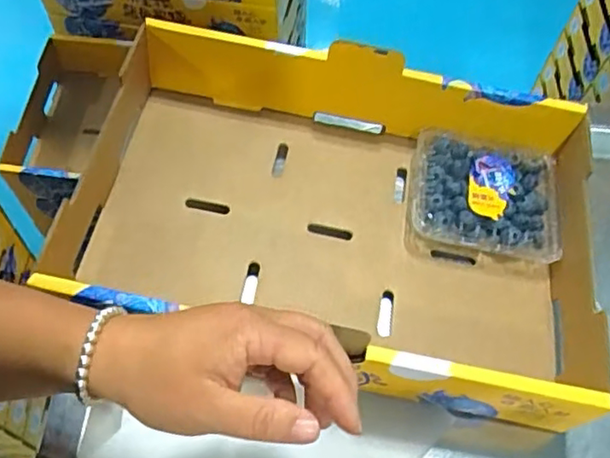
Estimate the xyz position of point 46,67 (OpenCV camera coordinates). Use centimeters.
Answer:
(-44.2, -27.6, 104.2)

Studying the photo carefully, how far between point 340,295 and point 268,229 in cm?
8.5

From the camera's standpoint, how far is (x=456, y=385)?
41.9cm

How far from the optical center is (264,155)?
22.55 inches

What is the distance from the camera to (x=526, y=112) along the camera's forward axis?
0.55 meters

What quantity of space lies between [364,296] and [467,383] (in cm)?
12.3

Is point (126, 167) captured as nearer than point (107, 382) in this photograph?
No

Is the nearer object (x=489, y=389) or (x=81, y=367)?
(x=81, y=367)

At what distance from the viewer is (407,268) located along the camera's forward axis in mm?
528

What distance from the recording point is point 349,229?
540 mm

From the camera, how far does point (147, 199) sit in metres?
0.54

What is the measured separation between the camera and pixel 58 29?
3.458 feet

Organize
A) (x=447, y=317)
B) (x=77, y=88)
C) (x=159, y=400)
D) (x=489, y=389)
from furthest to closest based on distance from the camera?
(x=77, y=88)
(x=447, y=317)
(x=489, y=389)
(x=159, y=400)

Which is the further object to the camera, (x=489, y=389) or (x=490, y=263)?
(x=490, y=263)

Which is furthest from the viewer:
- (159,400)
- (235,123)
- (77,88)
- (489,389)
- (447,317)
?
(77,88)

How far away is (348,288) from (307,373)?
21.7 cm

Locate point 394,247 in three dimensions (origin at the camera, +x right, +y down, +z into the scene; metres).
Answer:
(0.077, 0.016, 0.534)

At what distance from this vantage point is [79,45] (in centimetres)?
100.5

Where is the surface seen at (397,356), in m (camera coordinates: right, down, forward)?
(0.060, 0.083, 0.404)

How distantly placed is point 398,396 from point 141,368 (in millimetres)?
233

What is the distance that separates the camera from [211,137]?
57.2cm

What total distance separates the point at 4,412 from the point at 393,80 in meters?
0.79

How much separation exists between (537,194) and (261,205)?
0.24m
